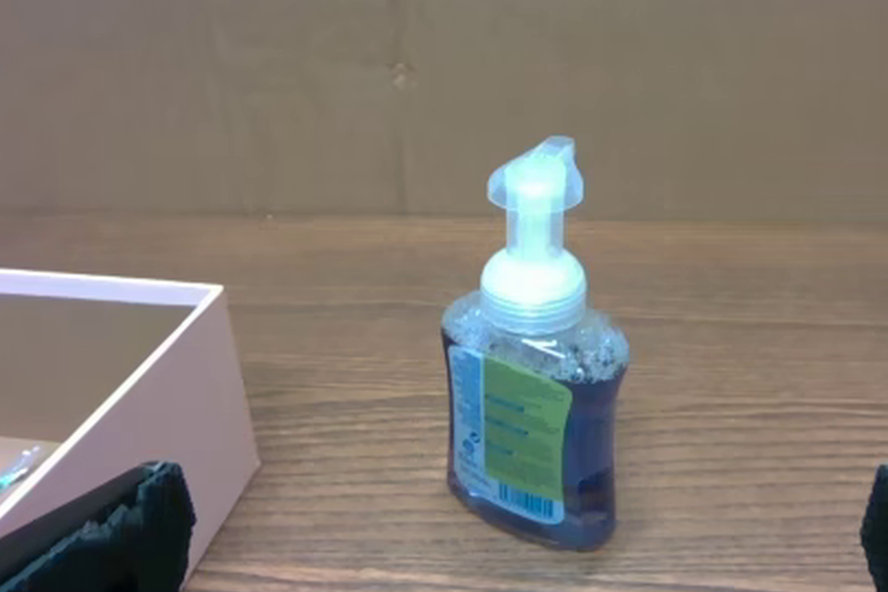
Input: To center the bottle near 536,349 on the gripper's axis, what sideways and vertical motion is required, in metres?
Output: right by 0.006 / down by 0.080
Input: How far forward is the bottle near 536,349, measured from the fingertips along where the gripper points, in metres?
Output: 0.162
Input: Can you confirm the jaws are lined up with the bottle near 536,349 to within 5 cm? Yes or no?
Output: No.
